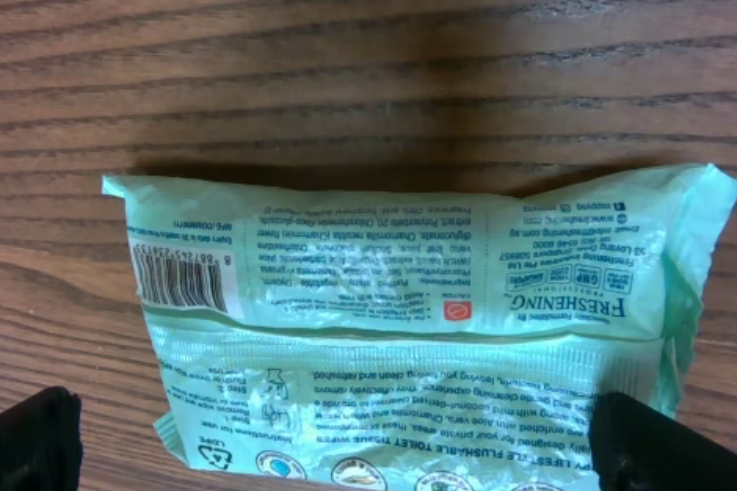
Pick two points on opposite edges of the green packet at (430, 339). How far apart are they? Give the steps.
True size ≈ 11.3 cm
Endpoints: (154, 345), (693, 335)
Size in the image = sqrt((693 - 154)^2 + (345 - 335)^2) = 539 px
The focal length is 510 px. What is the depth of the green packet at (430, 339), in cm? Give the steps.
Depth = focal length * true size / size in the image = 510 * 11.3 / 539 = 10.7 cm
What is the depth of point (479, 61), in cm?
10.6
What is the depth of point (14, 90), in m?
0.13
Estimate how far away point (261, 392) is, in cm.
11.3
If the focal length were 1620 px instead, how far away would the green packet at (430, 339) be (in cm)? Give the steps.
Depth = focal length * true size / size in the image = 1620 * 11.3 / 539 = 34.0 cm
